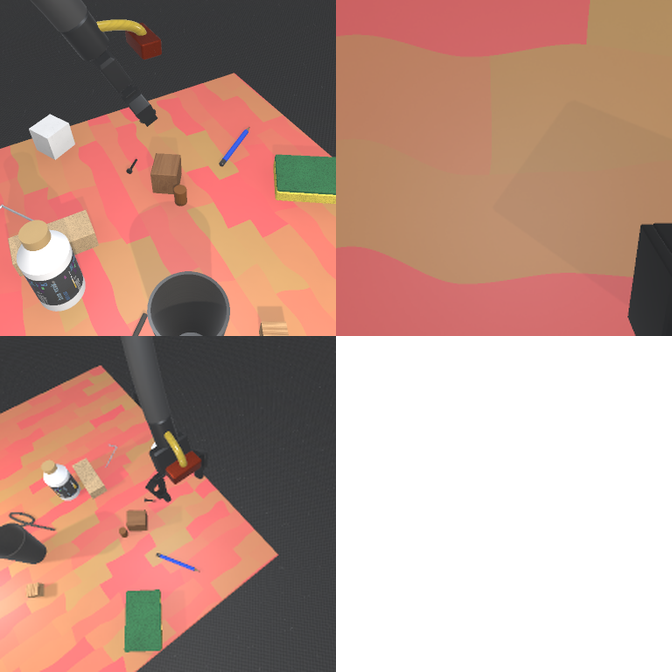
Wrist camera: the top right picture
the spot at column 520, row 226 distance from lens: 16.1 cm.
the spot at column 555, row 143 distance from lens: 16.2 cm.
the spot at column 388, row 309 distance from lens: 15.8 cm.
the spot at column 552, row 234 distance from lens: 16.1 cm.
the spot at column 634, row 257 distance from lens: 16.1 cm.
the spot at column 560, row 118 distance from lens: 16.3 cm.
